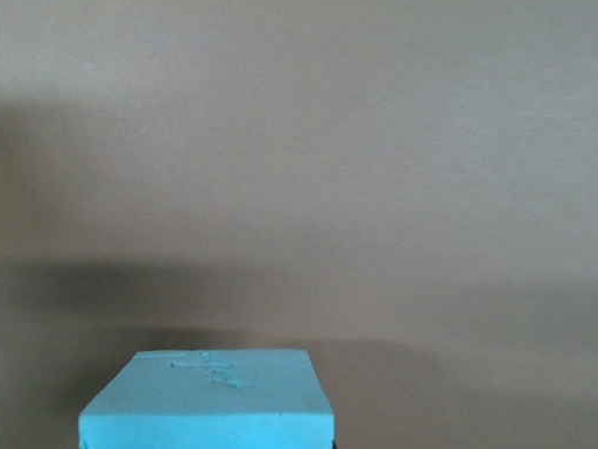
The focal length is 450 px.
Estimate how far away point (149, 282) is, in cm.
25.5
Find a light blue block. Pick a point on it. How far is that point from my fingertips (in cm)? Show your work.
Where the fingertips would meet: pixel (219, 423), depth ~ 16.4 cm
Light blue block: pixel (205, 443), depth ~ 10.8 cm
Ahead = object depth - fingertip depth = 10.8 - 16.4 = -5.6 cm
Right of the fingertips ~ 0.1 cm
Down from the fingertips ~ -1.6 cm
Straight-line distance = sqrt(ahead**2 + right**2 + down**2) = sqrt((-5.6)**2 + 0.1**2 + (-1.6)**2) = 5.8 cm
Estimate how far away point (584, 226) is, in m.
0.21
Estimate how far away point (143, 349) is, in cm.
26.0
